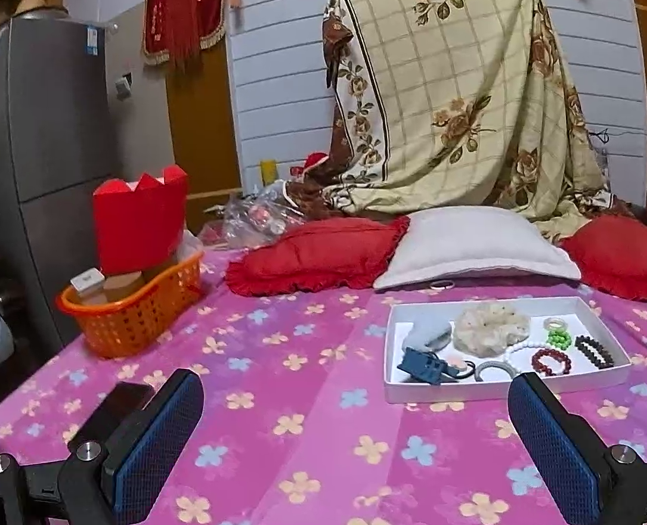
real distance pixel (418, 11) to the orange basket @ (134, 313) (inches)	48.8
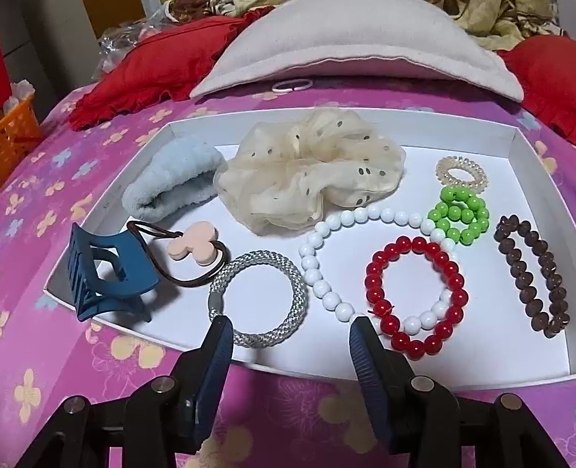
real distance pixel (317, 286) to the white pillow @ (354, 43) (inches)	11.6
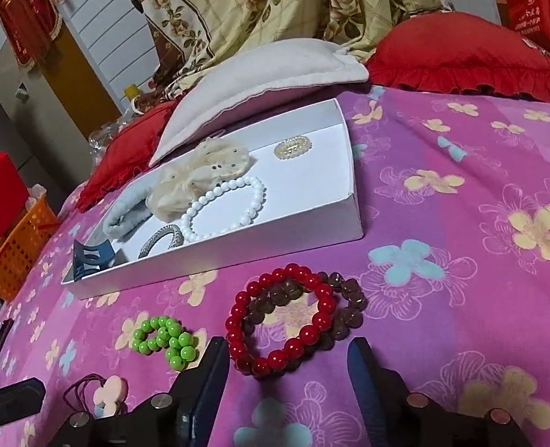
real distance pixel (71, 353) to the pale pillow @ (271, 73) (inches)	18.3
